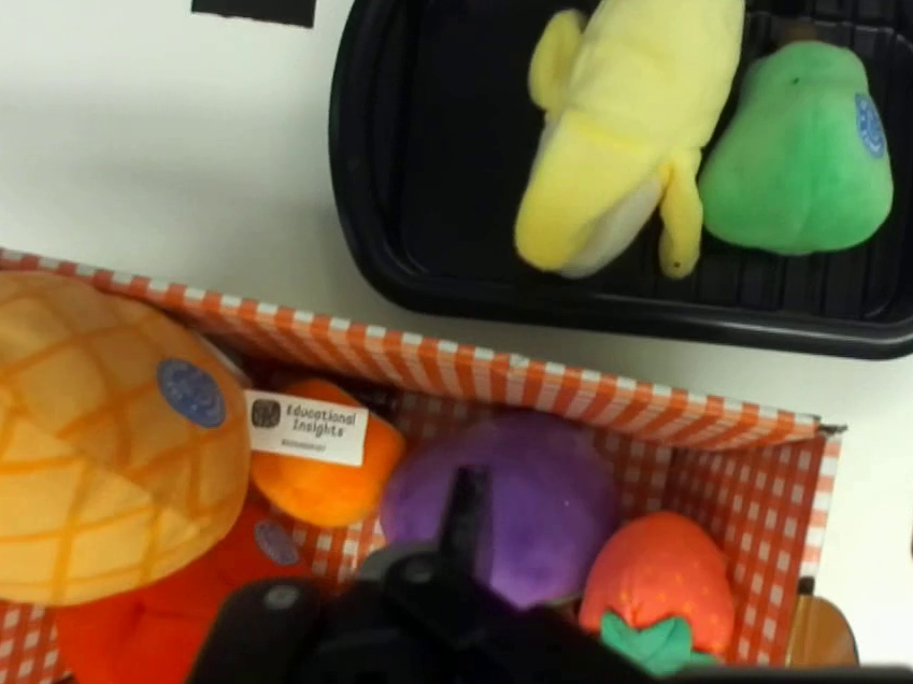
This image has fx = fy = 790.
### Is the green pear plush located at (795, 186) more than 0.1 meters wide, edge to edge?
no

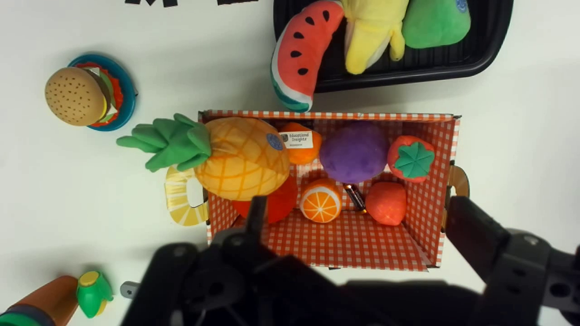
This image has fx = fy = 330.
### Is the purple toy more than 0.04 meters wide, edge to edge?
yes

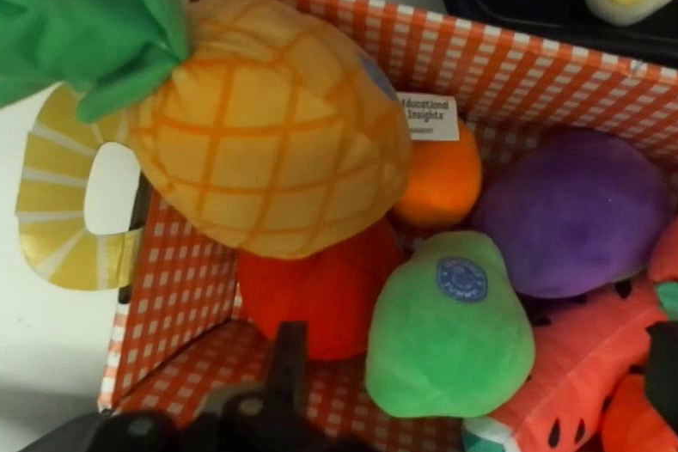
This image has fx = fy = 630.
### Is the rounded green plush pear more than 0.11 meters wide, edge to edge?
no

